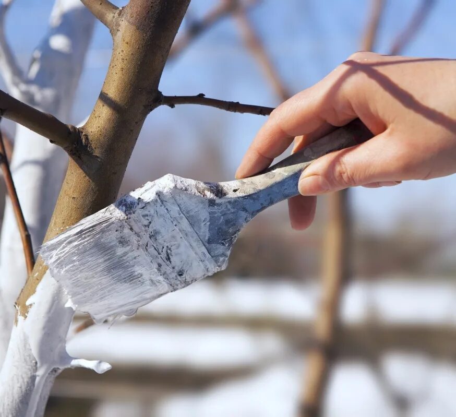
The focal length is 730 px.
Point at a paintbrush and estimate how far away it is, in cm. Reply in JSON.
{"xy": [171, 232], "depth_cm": 41.4}
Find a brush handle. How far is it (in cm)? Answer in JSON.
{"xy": [292, 169], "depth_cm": 43.9}
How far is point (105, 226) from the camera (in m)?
0.407
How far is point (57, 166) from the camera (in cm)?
61.3
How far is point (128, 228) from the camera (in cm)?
40.9
